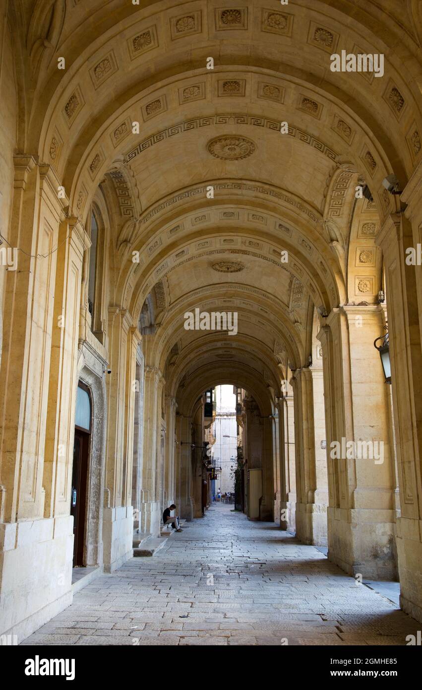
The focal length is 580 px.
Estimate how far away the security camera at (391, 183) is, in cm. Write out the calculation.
Opposite edges: (388, 175), (399, 194)
Actual span ~ 30.0 cm
Apparent span = sqrt((399 - 388)**2 + (194 - 175)**2) = 22 px
Depth = focal length * actual span / apparent span = 580 * 30.0 / 22 = 790.9 cm
